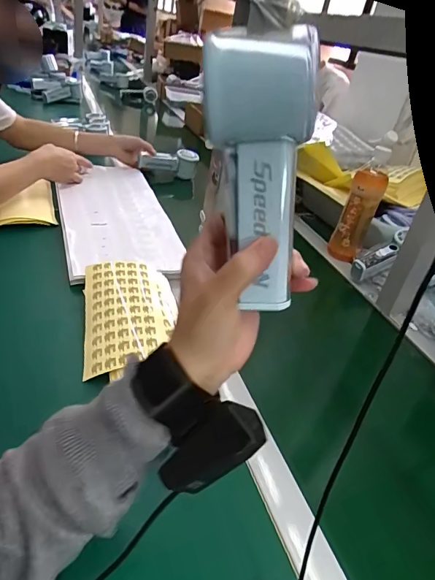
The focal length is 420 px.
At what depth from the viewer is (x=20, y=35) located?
4.844 feet

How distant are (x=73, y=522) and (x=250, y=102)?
0.908ft

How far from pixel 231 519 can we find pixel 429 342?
41.3 centimetres

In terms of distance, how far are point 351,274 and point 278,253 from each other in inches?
21.78

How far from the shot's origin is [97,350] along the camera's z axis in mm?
513

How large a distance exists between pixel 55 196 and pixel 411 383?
2.470 ft

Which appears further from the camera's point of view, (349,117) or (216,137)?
(349,117)

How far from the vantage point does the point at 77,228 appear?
74.0 centimetres

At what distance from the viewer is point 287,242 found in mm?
254

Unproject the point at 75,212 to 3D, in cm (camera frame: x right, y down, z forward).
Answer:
(-26.8, -14.6, 79.6)

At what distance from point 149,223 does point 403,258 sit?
445mm

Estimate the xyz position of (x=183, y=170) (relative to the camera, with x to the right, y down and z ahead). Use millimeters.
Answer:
(-86, -302, 1068)

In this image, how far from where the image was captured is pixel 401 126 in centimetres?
103.3

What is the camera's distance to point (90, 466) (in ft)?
0.892

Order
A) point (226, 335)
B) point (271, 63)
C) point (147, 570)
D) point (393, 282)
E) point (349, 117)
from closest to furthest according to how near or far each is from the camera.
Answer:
point (271, 63), point (226, 335), point (147, 570), point (393, 282), point (349, 117)

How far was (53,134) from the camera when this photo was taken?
97.1 cm

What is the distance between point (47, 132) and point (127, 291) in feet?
1.970

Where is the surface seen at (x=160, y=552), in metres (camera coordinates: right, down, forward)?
(-0.059, 0.271, 0.436)

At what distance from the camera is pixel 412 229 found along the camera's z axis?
644 millimetres

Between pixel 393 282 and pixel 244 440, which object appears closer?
pixel 244 440

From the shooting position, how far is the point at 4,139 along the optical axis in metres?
0.958

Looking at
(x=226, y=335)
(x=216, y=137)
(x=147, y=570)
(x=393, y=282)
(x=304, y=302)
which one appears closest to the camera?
(x=216, y=137)

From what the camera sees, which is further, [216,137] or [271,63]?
[216,137]
